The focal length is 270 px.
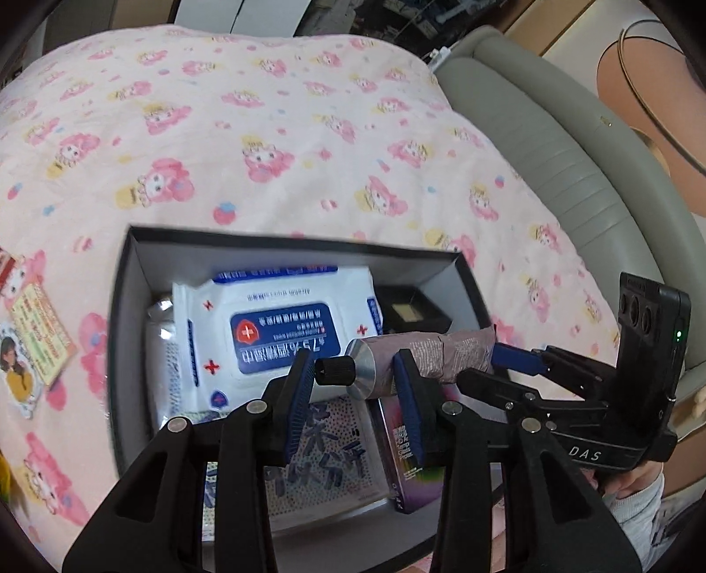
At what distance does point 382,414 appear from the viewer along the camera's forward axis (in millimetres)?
211

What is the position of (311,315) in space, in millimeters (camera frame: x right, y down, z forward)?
(-29, 21, 197)

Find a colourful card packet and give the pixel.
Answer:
(35, 326)

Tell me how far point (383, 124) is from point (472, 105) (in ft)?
1.80

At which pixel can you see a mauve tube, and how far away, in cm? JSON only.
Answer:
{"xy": [433, 357], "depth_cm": 14.1}

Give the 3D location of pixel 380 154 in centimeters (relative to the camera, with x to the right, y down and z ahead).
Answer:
(5.5, -25.0, 46.4)

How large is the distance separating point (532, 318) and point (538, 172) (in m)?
0.51

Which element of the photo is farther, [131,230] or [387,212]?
[387,212]

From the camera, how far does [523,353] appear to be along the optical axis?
0.17 meters

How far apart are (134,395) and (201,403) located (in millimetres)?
47

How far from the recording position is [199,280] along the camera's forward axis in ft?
0.59

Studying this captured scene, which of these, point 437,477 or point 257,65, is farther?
point 257,65

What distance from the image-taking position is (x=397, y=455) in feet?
0.65

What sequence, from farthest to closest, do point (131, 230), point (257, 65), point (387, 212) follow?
1. point (257, 65)
2. point (387, 212)
3. point (131, 230)

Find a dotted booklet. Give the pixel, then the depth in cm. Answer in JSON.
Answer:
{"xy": [326, 445], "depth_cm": 18.0}

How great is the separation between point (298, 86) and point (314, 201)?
40.2cm

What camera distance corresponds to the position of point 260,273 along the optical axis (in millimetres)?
196

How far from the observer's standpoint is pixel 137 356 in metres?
0.14

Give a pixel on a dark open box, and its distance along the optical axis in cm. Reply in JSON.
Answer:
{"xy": [132, 282], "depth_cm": 13.2}

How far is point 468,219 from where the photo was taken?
0.43 meters

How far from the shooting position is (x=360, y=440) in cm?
19.3
